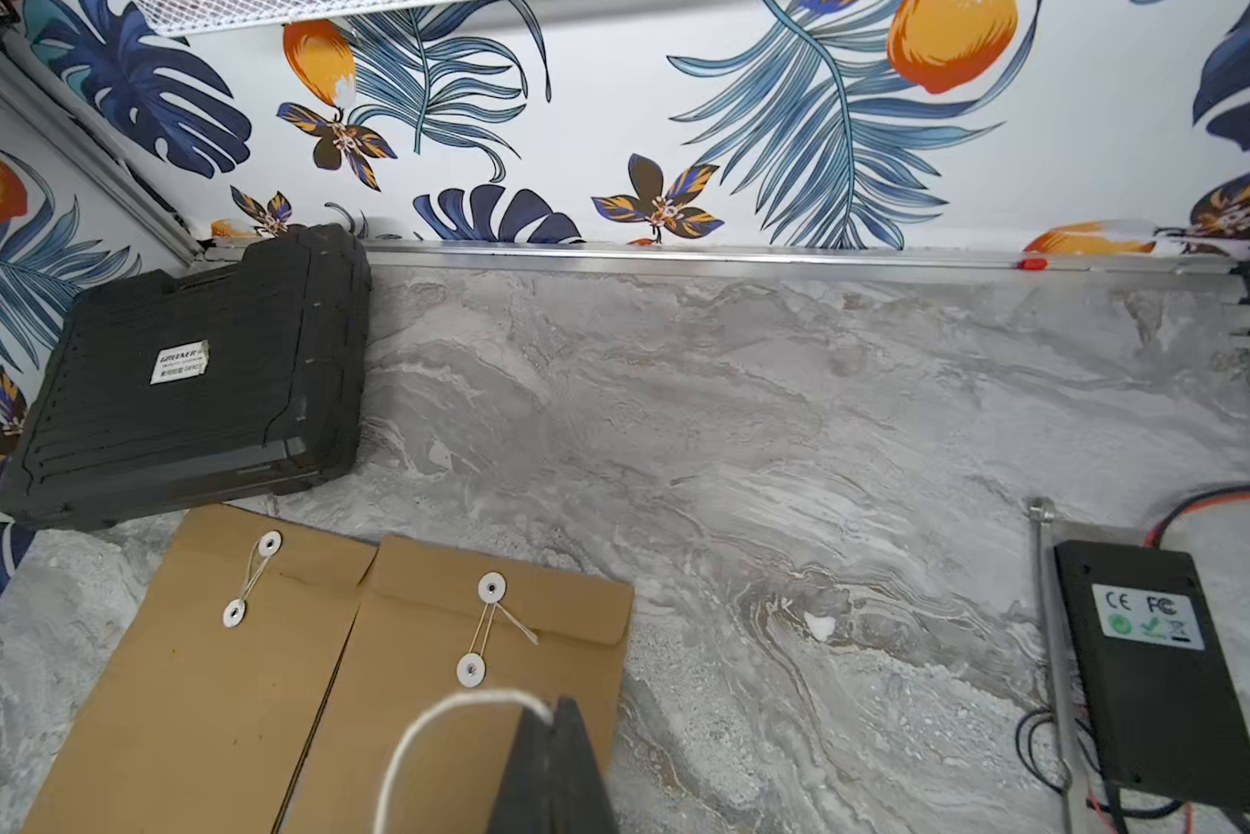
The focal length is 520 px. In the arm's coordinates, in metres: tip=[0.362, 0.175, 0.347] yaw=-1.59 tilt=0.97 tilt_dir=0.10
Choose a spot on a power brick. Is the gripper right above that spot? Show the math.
Power brick: at (1156, 674)
Going straight down, the gripper lands at: (634, 737)
Offset right in the picture ≈ 0.326 m
Offset up in the picture ≈ 0.034 m
Picture right, in the arm's axes = (cos(yaw), sin(yaw)) = (cos(-1.59), sin(-1.59)) = (-0.019, -1.000)
Picture up, in the arm's axes = (-sin(yaw), cos(yaw)) = (1.000, -0.019)
Move = offset right × picture right + offset up × picture up = 0.326 × (-0.019, -1.000) + 0.034 × (1.000, -0.019) = (0.028, -0.327) m
New position = tip + move = (0.362, 0.175) + (0.028, -0.327) = (0.390, -0.152) m
Distance to move = √(0.028² + (-0.327)²) = 0.328 m
Lined up (within 0.02 m)? 0.328 ≥ 0.02, so no
